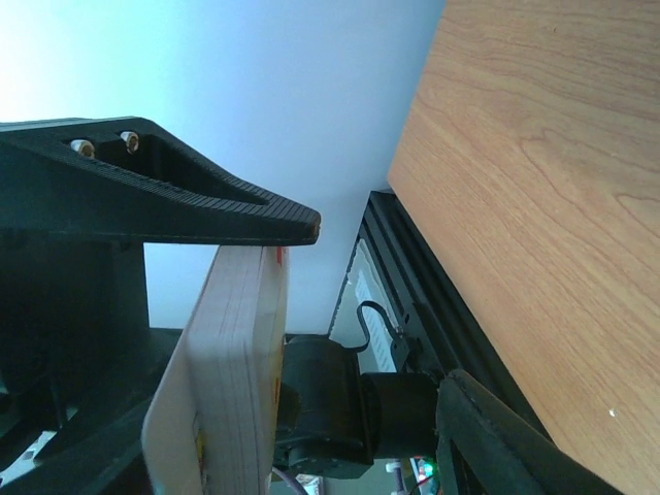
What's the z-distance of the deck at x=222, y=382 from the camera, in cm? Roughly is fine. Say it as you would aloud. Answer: seven centimetres
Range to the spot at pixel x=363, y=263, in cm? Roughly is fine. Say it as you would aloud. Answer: fifty-four centimetres
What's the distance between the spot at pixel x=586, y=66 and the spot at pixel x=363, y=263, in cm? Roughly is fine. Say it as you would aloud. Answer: thirty-five centimetres
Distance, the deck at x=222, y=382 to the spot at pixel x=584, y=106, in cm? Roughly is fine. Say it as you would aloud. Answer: twenty-four centimetres
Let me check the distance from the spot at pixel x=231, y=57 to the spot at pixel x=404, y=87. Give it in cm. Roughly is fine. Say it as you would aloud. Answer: twenty centimetres
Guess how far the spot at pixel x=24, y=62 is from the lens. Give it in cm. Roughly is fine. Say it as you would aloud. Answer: forty-one centimetres
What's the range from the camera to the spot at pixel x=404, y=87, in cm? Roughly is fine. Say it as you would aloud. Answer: forty-seven centimetres
